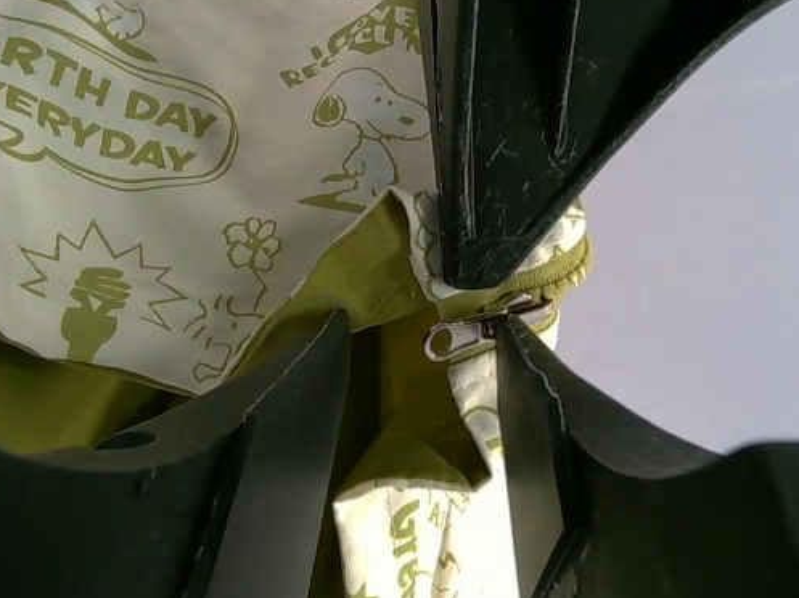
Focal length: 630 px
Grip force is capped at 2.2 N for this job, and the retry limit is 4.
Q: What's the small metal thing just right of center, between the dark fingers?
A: It's a zipper pull.
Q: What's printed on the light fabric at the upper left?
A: It has olive-green cartoon drawings and lettering, including a cartoon dog.
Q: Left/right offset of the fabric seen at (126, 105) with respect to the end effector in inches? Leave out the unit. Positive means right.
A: -3.7
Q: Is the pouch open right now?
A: Yes, it's gaping open and the inside is visible.
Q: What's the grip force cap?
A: 2.2 N
